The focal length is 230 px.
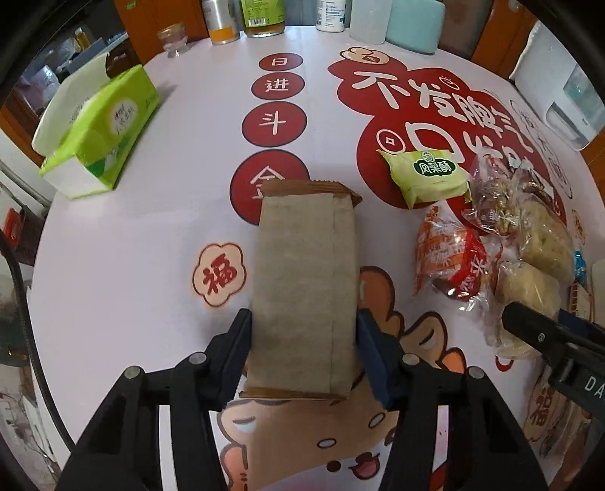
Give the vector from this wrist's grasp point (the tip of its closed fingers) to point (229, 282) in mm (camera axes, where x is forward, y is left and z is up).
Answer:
(0, 41, 19)

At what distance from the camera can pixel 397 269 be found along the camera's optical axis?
0.131m

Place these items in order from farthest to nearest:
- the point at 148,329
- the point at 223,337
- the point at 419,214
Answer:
the point at 419,214 → the point at 148,329 → the point at 223,337

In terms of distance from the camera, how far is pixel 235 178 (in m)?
0.153

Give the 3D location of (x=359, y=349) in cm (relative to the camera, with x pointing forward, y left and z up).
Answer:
(10.6, -2.9, -4.6)

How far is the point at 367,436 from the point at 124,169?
11.26 inches

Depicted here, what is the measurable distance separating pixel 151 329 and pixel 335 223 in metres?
0.132

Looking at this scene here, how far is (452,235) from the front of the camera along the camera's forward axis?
0.352 feet

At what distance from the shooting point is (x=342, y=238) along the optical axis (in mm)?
122

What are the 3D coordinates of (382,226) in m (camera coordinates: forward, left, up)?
(0.140, -0.051, 0.018)

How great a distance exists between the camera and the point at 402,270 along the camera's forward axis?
5.16 inches

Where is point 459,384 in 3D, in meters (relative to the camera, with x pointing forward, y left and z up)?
(0.060, -0.058, -0.047)

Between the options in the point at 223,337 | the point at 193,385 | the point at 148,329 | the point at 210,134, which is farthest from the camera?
the point at 210,134

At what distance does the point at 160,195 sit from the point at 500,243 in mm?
253

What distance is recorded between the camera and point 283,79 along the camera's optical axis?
0.195 m

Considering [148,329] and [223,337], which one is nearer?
[223,337]

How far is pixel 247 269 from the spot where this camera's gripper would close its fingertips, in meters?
0.041

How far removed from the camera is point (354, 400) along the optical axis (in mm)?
109

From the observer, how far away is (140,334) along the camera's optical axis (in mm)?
120

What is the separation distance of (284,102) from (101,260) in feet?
0.692

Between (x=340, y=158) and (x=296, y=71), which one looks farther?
(x=296, y=71)

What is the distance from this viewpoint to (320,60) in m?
0.211

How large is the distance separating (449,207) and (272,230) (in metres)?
0.128

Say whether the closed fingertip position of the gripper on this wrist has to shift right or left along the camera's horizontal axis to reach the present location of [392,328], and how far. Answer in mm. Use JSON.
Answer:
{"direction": "right", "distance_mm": 53}

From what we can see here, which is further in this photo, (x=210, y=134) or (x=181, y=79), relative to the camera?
(x=181, y=79)

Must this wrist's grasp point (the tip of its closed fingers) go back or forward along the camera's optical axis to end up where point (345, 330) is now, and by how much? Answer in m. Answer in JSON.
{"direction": "back", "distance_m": 0.022}

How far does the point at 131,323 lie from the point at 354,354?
0.143 metres
